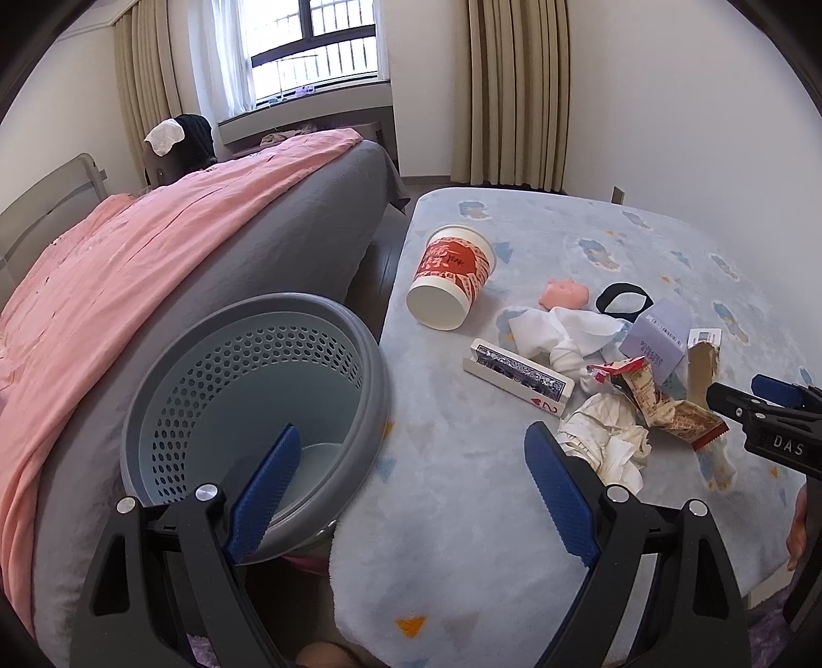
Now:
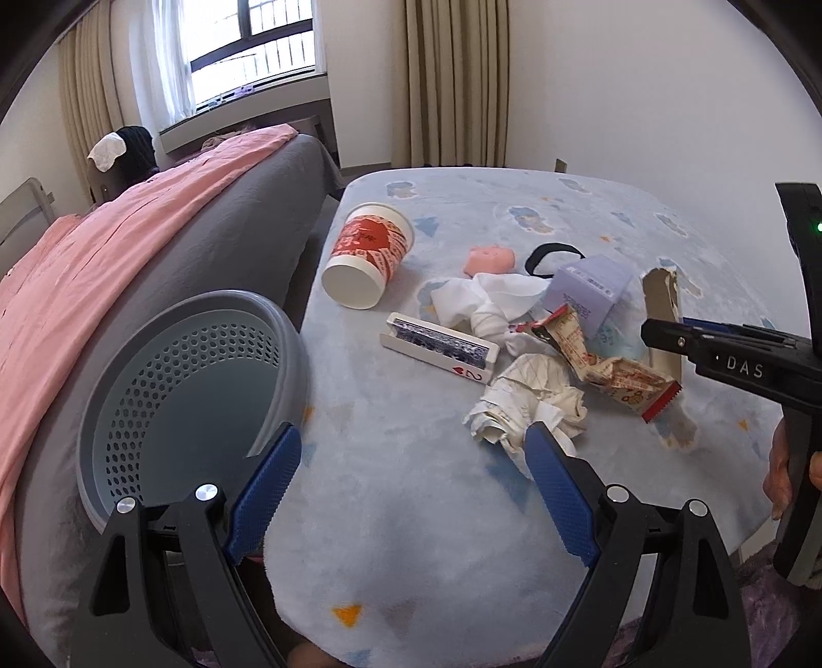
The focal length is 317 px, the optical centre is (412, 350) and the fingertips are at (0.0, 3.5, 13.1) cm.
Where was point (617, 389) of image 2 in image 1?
[675, 428]
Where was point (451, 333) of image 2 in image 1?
[532, 365]
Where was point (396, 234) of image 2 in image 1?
[482, 260]
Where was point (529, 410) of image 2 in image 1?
[604, 444]
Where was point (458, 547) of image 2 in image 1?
[524, 567]
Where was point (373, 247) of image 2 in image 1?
[461, 271]
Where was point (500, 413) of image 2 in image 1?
[579, 444]
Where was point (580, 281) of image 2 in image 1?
[656, 330]
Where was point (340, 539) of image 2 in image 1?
[413, 553]
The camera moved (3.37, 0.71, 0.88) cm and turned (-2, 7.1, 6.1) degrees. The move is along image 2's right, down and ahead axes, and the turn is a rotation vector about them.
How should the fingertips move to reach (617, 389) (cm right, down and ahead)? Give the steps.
Match in image 1: (675, 428)
Lens distortion: too large to triangulate
Estimated depth ≈ 18.0 cm
Right of the camera ≈ 13.8 cm
Down from the camera ≈ 2.6 cm
Offset = (right, down, depth) - fingertips = (13.8, 2.6, 18.0) - (0.0, 3.5, 13.1) = (13.8, -0.9, 4.9) cm
Is that point where the fingertips would close? no
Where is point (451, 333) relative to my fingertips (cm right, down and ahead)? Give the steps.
Match in image 1: (532, 365)
Lens distortion: too large to triangulate
Estimated depth ≈ 22.9 cm
Right of the camera = (x - centre x) * depth / focal length = (451 - 412) * 22.9 / 317 = 2.8 cm
Down from the camera = (y - centre y) * depth / focal length = (333 - 350) * 22.9 / 317 = -1.2 cm
Offset = (right, down, depth) - fingertips = (2.8, -1.2, 22.9) - (0.0, 3.5, 13.1) = (2.8, -4.7, 9.8) cm
Is that point where the fingertips would close? no
